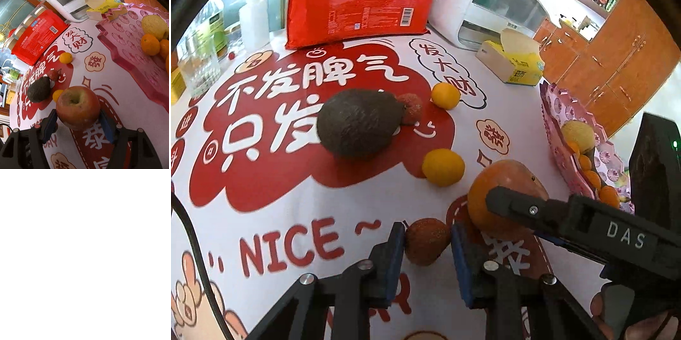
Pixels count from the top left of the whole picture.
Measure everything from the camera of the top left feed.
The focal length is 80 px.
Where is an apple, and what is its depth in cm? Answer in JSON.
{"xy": [77, 108], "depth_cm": 9.3}
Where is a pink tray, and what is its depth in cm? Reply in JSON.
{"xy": [133, 58], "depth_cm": 8.0}
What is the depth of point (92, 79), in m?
0.154
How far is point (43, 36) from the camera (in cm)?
27.8
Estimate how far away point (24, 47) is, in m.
0.263
